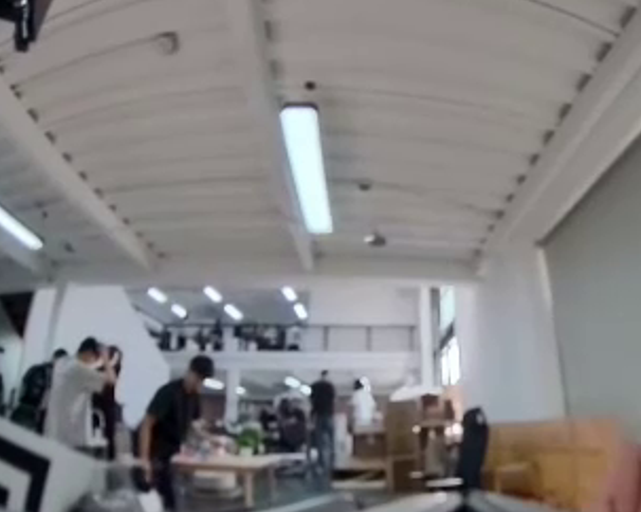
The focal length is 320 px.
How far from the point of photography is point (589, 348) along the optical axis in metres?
1.483

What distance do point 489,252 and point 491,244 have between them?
11.6 centimetres

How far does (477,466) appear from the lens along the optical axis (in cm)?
157.7

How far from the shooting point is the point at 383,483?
9.636 feet

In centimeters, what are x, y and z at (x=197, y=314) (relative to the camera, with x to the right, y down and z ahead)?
(-188.7, 80.3, 509.4)

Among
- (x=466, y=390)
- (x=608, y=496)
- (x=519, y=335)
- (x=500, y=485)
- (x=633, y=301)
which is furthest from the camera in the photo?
(x=466, y=390)

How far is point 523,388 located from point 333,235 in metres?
2.345

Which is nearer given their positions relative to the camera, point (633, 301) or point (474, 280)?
point (633, 301)

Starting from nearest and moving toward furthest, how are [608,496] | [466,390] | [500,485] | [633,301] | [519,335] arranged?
1. [608,496]
2. [633,301]
3. [500,485]
4. [519,335]
5. [466,390]

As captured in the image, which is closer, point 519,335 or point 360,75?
point 360,75

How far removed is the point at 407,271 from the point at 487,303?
3.187ft

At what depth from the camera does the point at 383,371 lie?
405.4 cm

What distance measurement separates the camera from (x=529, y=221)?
7.441 feet

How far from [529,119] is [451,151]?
584 millimetres

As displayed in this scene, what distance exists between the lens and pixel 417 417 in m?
3.193

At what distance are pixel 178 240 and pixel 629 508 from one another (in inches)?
164.03

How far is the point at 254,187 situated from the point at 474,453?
2.647m

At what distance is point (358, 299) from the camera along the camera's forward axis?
14.970ft

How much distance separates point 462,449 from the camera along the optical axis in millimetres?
1803

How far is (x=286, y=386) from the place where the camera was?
4.576 metres

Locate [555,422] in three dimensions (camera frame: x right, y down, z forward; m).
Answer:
(1.414, 1.018, 1.413)

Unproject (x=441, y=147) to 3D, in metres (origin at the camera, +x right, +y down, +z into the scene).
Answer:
(0.783, -0.800, 2.169)
